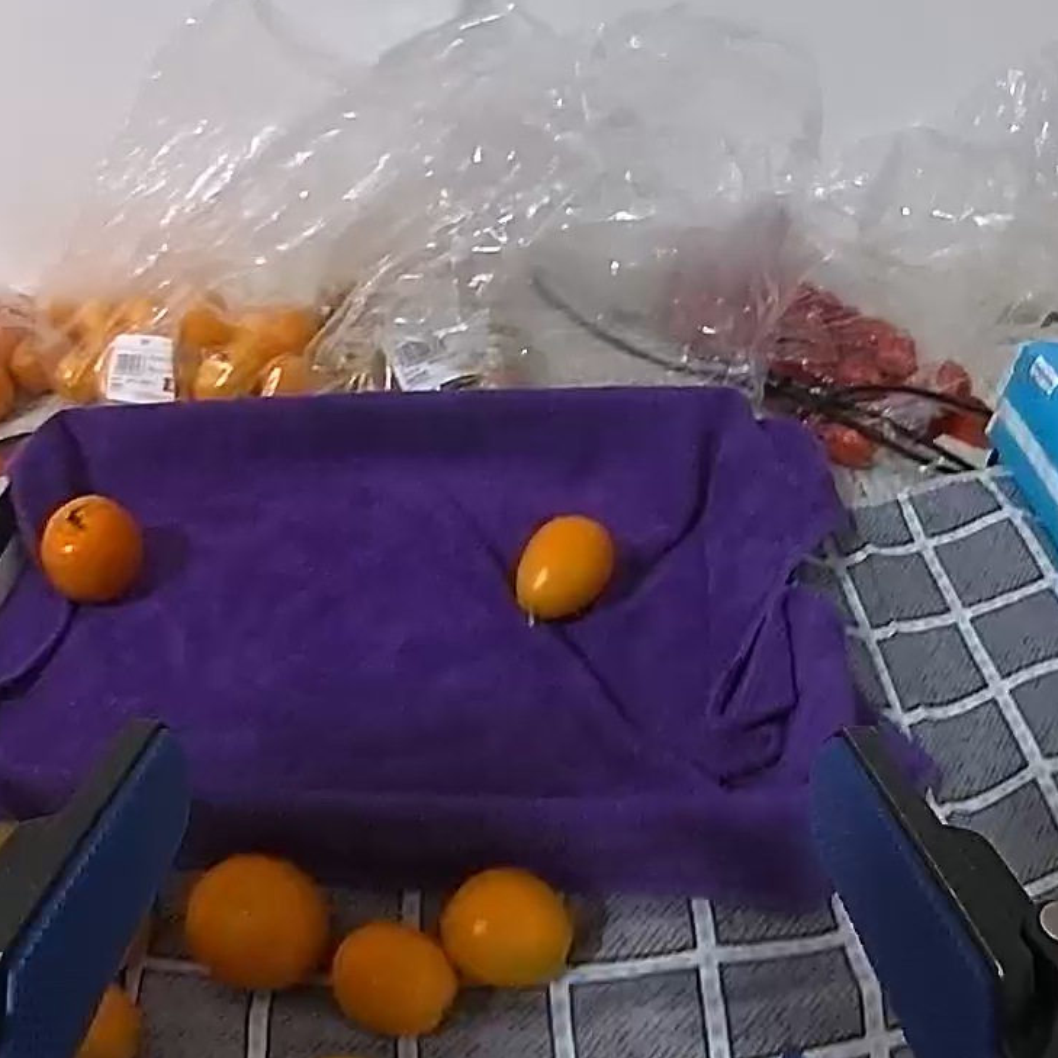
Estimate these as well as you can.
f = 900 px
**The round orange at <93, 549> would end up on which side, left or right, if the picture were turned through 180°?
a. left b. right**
b

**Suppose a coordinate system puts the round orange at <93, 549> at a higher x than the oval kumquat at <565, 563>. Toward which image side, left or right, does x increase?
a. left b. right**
a

